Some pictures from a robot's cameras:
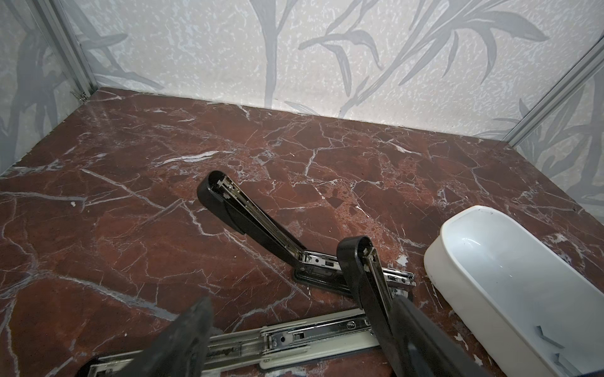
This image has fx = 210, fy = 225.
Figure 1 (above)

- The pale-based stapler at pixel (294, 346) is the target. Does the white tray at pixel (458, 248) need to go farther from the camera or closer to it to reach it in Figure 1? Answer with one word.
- Closer.
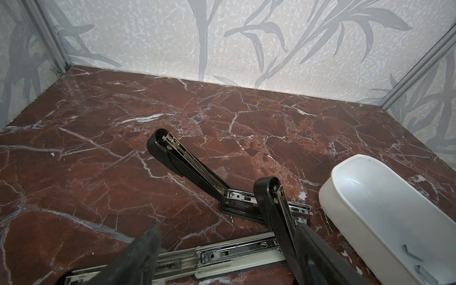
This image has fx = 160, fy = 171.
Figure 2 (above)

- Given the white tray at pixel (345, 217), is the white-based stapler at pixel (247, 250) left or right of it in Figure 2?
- Left.
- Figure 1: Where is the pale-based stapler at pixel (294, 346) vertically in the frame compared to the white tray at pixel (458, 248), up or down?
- Down.
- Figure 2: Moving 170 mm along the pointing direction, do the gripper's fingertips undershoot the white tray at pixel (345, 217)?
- No.
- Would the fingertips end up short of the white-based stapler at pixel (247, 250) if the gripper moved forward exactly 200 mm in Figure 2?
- No.
